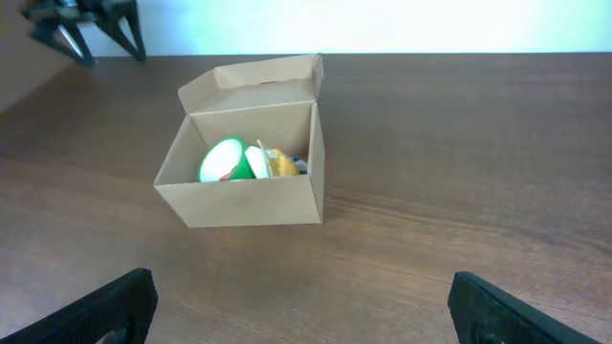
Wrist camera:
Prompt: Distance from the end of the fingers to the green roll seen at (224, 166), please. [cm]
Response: Close to 33.8 cm.

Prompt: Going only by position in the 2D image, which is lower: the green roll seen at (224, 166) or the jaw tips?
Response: The jaw tips are lower in the 2D image.

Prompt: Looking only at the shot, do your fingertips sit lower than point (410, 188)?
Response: Yes.

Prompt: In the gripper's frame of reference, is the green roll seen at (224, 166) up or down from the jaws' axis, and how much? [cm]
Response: You'd move 9.6 cm down.

